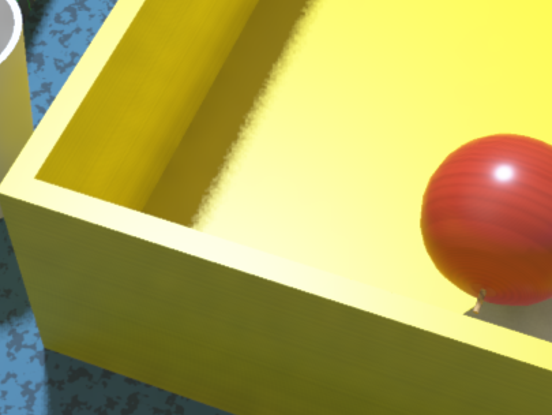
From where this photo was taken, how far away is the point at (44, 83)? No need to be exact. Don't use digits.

Seven hundred thirty millimetres.

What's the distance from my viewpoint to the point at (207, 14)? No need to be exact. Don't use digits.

Six hundred eighty-four millimetres.

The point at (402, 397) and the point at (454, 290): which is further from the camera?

The point at (454, 290).

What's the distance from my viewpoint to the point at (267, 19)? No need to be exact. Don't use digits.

Seven hundred fifty millimetres.

